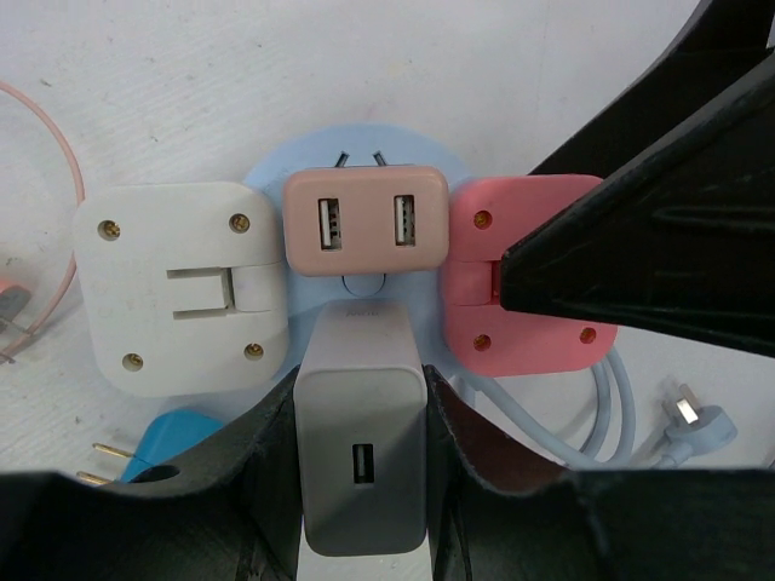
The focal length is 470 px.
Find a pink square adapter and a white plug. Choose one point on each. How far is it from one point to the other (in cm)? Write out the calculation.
Pink square adapter: pixel (497, 341), depth: about 15.3 cm
White plug: pixel (359, 392), depth: about 10.8 cm
Offset in the image plane: about 4.2 cm
Depth offset = 15.3 - 10.8 = 4.5 cm
Distance = sqrt(offset in the image plane^2 + depth offset^2) = sqrt(4.2^2 + 4.5^2) = 6.2 cm
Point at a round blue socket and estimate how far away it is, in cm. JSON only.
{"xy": [367, 144], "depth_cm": 15.3}
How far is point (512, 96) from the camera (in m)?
0.318
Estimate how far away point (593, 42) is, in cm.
35.3
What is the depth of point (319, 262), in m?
0.113
